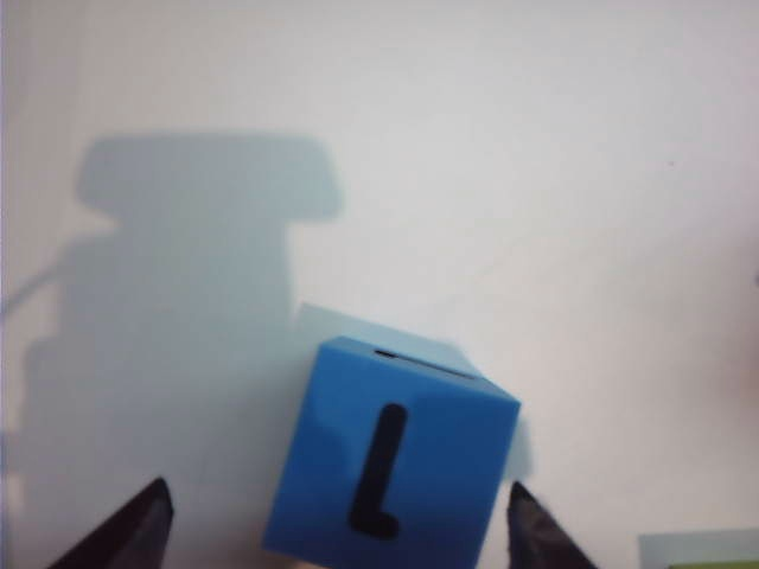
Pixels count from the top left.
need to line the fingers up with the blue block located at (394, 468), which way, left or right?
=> right
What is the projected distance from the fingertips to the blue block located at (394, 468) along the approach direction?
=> 2.6 cm
